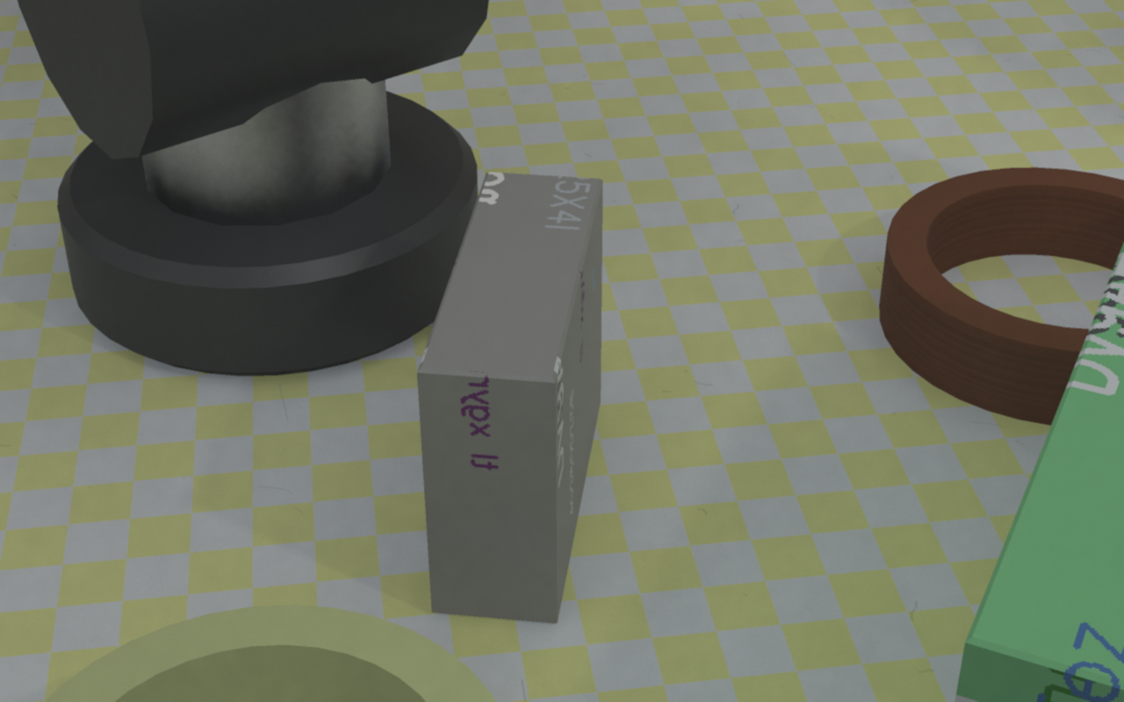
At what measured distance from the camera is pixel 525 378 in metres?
0.36

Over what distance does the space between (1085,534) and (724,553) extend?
0.15m

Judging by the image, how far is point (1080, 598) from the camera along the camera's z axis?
0.27 metres

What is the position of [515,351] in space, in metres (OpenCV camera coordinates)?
(-0.010, 0.000, 0.372)

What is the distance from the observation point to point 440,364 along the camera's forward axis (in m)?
0.37

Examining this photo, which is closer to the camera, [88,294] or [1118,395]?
[1118,395]

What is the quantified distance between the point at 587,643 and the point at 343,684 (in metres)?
0.06

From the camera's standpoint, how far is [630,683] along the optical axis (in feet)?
1.27

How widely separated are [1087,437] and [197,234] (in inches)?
10.31

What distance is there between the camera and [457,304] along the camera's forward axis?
38.7cm

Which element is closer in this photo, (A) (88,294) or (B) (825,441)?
(B) (825,441)

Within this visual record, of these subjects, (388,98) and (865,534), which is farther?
(388,98)

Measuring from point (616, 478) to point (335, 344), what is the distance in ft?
0.29

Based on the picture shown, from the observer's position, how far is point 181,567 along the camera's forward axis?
0.42 meters

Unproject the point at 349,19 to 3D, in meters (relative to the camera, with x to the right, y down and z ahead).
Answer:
(-0.054, -0.084, 0.450)

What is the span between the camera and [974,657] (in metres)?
0.26

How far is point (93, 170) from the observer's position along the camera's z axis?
507 mm
